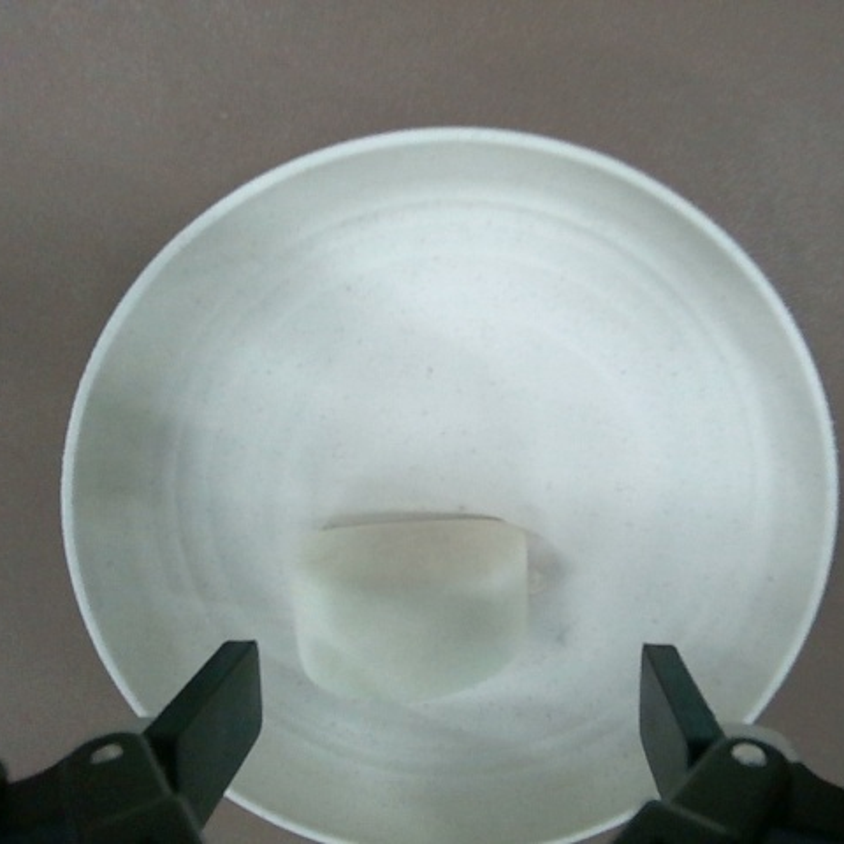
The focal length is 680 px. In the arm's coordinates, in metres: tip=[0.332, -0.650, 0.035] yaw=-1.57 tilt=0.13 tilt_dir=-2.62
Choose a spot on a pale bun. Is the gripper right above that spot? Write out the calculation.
Pale bun: at (414, 607)
Going straight down, the gripper lands at: (449, 635)
Error right in the image ~ -0.009 m
Error up in the image ~ 0.009 m
Image right, in the arm's axes = (cos(yaw), sin(yaw)) = (cos(-1.57), sin(-1.57)) = (0.001, -1.000)
Image up, in the arm's axes = (-sin(yaw), cos(yaw)) = (1.000, 0.001)
Move = error right * image right + error up * image up = -0.009 * (0.001, -1.000) + 0.009 * (1.000, 0.001) = (0.009, 0.009) m
Goal = tip + move = (0.332, -0.650) + (0.009, 0.009) = (0.341, -0.641) m
Distance to move = sqrt(0.009**2 + 0.009**2) = 0.013 m
Lined up (within 0.02 m)? 0.013 < 0.02, so yes
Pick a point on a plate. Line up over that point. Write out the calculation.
Plate: at (452, 334)
Going straight down, the gripper lands at: (449, 635)
Error right in the image ~ 0.004 m
Error up in the image ~ 0.082 m
Image right, in the arm's axes = (cos(yaw), sin(yaw)) = (cos(-1.57), sin(-1.57)) = (0.001, -1.000)
Image up, in the arm's axes = (-sin(yaw), cos(yaw)) = (1.000, 0.001)
Move = error right * image right + error up * image up = 0.004 * (0.001, -1.000) + 0.082 * (1.000, 0.001) = (0.082, -0.004) m
Goal = tip + move = (0.332, -0.650) + (0.082, -0.004) = (0.414, -0.654) m
Distance to move = sqrt(0.082**2 + (-0.004)**2) = 0.082 m
Lined up before the move (within 0.02 m)? 0.082 >= 0.02, so no
